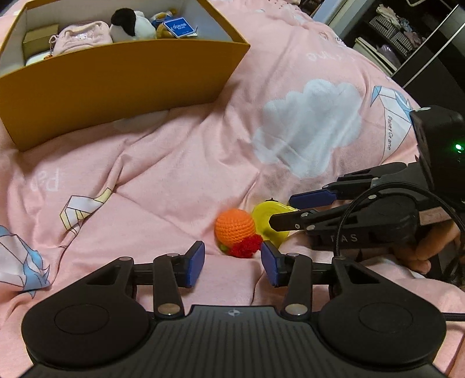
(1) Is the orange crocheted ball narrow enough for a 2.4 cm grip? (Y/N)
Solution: N
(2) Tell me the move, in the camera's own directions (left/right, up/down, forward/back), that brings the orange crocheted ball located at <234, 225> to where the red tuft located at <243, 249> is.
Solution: right: 0.8 cm, down: 2.3 cm, back: 0.5 cm
